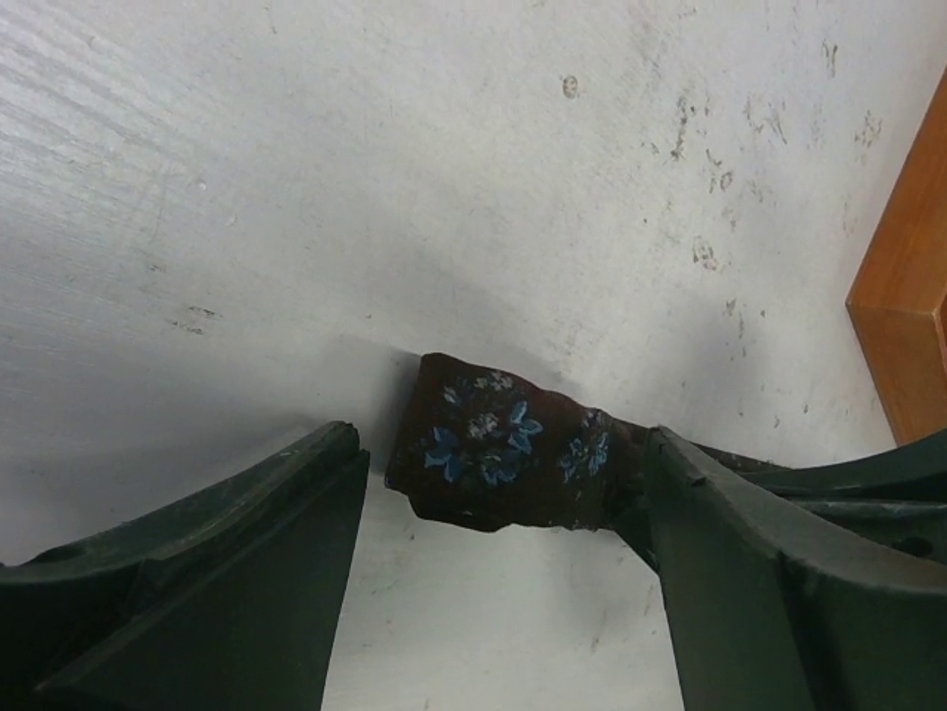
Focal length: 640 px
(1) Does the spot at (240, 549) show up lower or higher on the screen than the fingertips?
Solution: lower
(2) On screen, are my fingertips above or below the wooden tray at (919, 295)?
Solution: below
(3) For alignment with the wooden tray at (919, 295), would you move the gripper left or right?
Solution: right
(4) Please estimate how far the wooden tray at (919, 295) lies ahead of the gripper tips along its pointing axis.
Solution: 7.0 inches
